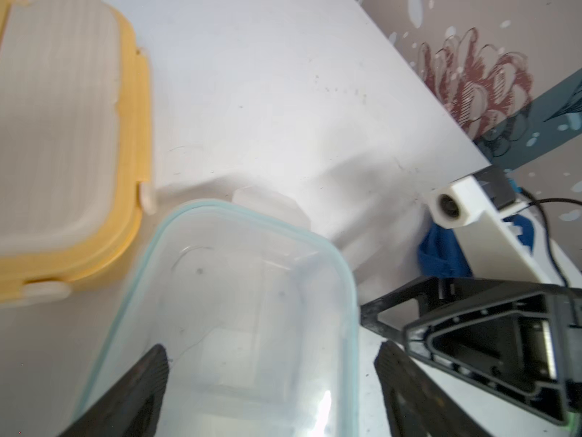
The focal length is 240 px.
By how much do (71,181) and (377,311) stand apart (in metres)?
0.233

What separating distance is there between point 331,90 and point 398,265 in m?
0.252

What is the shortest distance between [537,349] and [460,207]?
82 mm

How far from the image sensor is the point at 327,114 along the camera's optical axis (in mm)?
348

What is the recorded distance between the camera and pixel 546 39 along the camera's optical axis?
0.428m

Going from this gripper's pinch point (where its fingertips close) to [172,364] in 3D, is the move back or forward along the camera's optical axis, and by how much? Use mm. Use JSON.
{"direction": "forward", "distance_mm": 73}

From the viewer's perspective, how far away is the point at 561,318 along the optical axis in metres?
0.137

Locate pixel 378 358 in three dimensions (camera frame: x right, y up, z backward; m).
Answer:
(0.034, -0.051, -0.100)

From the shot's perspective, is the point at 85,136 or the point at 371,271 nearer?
the point at 85,136

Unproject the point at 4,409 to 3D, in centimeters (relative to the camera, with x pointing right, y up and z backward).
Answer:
(-16.3, -10.2, -12.7)

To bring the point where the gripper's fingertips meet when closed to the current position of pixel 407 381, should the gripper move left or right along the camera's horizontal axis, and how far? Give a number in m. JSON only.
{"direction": "right", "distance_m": 0.044}

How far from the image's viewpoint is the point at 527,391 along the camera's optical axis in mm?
138

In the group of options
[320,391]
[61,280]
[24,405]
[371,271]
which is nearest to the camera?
[61,280]

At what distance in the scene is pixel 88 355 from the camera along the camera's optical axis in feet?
0.496

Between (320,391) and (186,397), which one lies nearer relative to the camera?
(186,397)

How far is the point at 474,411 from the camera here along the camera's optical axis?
0.259 m

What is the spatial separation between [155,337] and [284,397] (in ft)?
0.353

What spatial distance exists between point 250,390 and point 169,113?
0.820 ft

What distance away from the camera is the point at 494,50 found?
1.559 ft

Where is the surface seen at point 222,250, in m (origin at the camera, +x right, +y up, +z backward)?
(-0.061, -0.027, -0.214)

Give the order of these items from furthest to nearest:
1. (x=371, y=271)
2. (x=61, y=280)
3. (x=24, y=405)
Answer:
(x=371, y=271)
(x=24, y=405)
(x=61, y=280)

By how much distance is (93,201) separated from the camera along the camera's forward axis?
4.36 inches

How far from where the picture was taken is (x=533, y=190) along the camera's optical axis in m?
0.518

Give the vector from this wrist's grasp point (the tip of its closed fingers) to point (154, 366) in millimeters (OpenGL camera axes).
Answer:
(-39, 1, 14)

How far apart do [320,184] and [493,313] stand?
184mm

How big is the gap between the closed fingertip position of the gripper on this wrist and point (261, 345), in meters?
0.115

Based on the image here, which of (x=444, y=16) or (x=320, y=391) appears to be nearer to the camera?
(x=320, y=391)
